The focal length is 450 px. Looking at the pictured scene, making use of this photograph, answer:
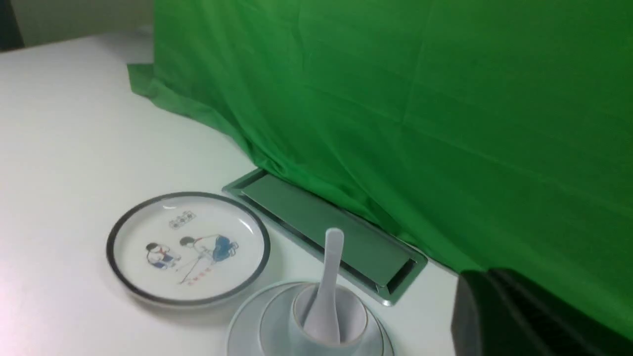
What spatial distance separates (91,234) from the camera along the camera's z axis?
555 mm

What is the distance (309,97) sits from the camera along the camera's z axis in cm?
65.8

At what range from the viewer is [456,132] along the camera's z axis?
1.806 feet

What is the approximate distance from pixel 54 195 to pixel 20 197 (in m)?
0.040

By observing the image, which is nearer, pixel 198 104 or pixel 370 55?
pixel 370 55

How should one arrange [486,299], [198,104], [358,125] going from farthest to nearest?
[198,104]
[358,125]
[486,299]

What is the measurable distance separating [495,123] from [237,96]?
16.51 inches

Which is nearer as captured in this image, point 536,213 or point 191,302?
point 191,302

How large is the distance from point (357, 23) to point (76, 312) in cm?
46.5

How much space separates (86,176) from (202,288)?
0.262 meters

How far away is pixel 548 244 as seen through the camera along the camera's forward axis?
21.12 inches

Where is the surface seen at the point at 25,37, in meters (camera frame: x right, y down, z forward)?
(-0.891, -0.442, 1.333)

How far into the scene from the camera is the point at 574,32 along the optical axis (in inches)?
17.29

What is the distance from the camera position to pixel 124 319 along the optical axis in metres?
0.474

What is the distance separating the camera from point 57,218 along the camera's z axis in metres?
0.565

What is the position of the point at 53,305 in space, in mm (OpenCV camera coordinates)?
(-285, 125, 471)

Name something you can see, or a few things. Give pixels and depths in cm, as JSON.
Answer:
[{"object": "spoon", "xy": [329, 277], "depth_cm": 43.9}]

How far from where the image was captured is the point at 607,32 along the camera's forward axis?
1.388 feet
